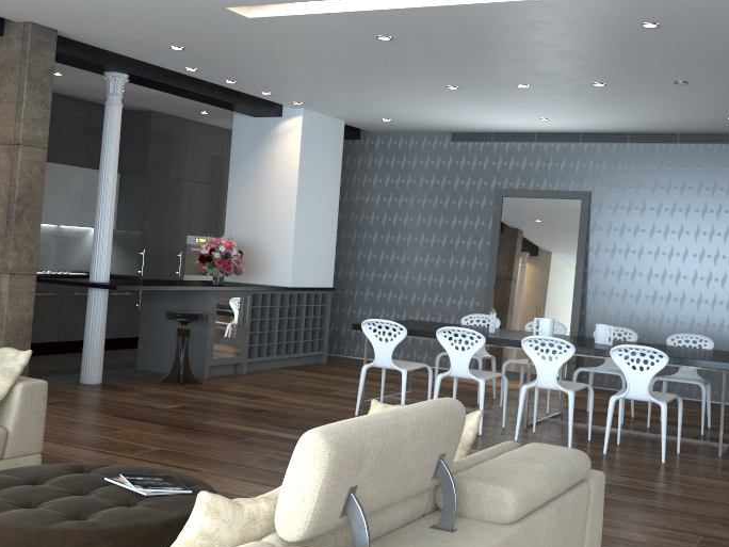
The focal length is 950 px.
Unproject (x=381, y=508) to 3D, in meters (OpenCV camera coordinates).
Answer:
(0.04, 0.61, 2.49)

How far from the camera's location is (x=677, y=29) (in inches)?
241

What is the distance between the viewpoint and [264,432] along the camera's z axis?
711 centimetres

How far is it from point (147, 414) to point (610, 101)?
509 cm

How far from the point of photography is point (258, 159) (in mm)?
11140

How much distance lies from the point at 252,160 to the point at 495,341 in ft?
14.6

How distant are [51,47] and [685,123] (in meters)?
6.31

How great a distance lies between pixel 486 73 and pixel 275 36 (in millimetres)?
1893

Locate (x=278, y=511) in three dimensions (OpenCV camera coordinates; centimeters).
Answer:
(-19, 54, 221)

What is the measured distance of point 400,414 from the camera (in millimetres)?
2489

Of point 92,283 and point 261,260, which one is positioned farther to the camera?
point 261,260

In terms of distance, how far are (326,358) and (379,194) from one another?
2277 millimetres

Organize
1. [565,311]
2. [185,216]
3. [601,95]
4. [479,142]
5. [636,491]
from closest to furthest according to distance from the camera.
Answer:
1. [636,491]
2. [601,95]
3. [565,311]
4. [479,142]
5. [185,216]

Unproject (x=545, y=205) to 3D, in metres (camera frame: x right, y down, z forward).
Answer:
(2.17, -0.82, 11.25)

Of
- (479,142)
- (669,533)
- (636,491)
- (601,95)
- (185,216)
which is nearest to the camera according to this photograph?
(669,533)

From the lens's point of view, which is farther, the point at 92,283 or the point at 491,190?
the point at 491,190

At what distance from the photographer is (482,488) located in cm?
281

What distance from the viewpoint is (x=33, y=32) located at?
7.51m

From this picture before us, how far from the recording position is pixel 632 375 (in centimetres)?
692

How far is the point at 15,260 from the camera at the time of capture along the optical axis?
24.8 feet

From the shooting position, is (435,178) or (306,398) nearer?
(306,398)

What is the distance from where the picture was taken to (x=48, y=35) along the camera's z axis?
7638 mm

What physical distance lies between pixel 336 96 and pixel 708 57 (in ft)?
13.7
